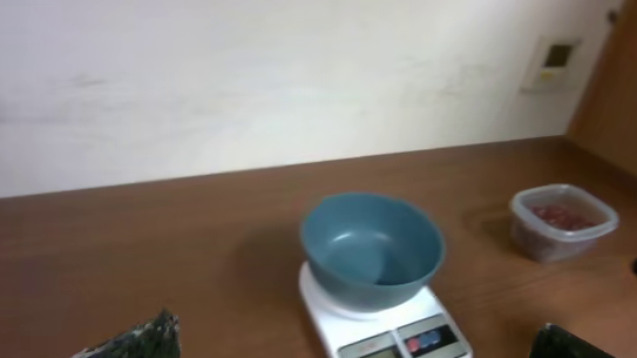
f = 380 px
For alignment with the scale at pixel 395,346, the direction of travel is right.
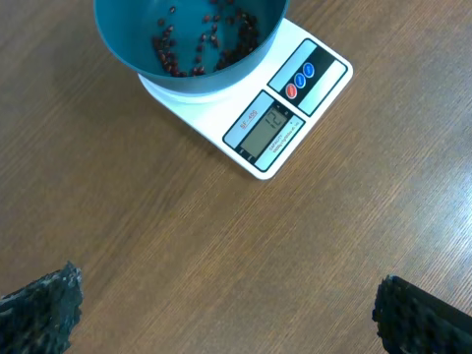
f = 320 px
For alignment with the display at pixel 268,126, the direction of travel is right.
